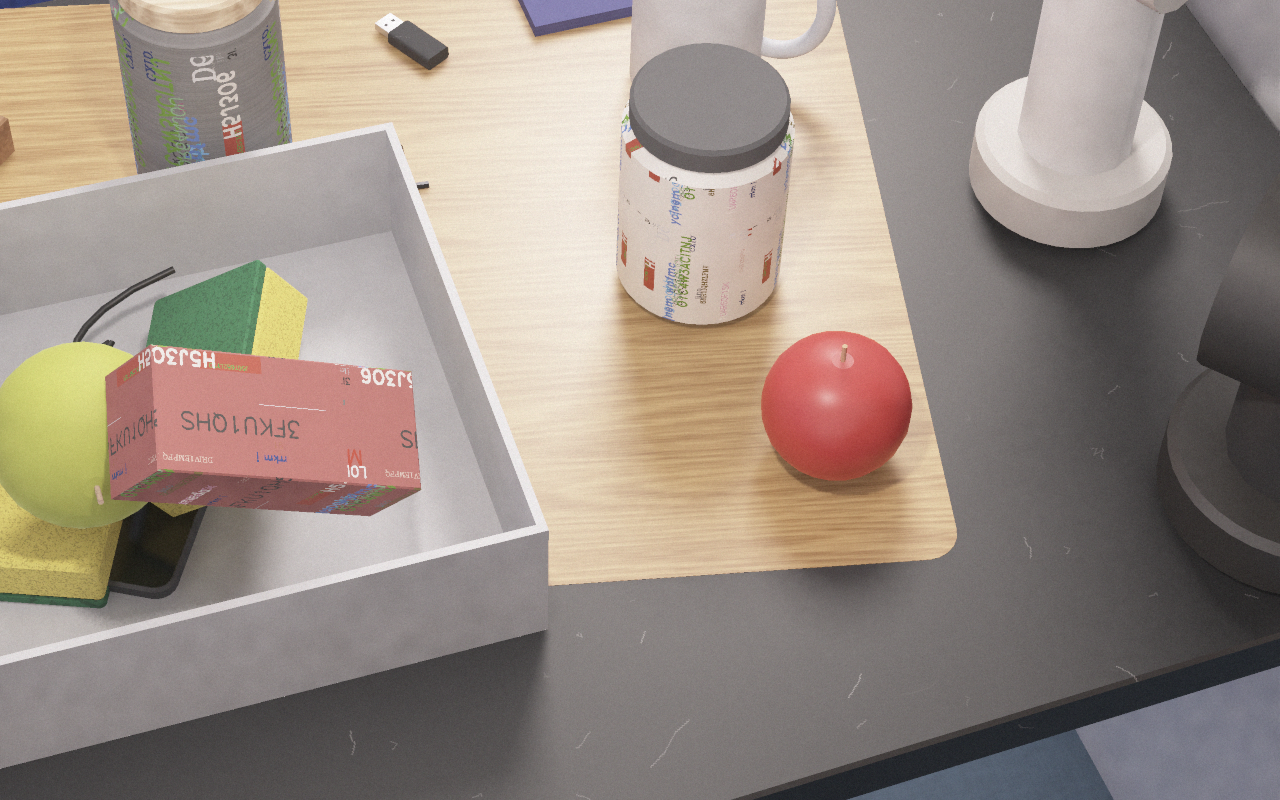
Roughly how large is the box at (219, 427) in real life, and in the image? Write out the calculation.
Real size ≈ 13.2 cm
Edge pixels: (107, 420), (416, 440)
Apparent size = √((416 - 107)² + (440 - 420)²) = 310 px
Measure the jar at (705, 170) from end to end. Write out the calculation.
Real size ≈ 13.8 cm
Edge pixels: (698, 323), (712, 43)
Apparent size = √((712 - 698)² + (323 - 43)²) = 280 px
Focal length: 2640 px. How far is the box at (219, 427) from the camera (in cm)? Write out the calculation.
Distance = focal length · real size / apparent size = 2640 · 13.2 / 310 = 112.4 cm
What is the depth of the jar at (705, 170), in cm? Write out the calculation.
Distance = focal length · real size / apparent size = 2640 · 13.8 / 280 = 130.1 cm
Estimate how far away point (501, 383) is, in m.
1.284
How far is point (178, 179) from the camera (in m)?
1.267
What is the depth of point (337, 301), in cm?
131.1
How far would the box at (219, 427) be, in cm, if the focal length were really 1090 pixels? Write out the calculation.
Distance = focal length · real size / apparent size = 1090 · 13.2 / 310 = 46.4 cm
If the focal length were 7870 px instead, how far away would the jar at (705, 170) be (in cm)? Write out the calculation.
Distance = focal length · real size / apparent size = 7870 · 13.8 / 280 = 387.9 cm
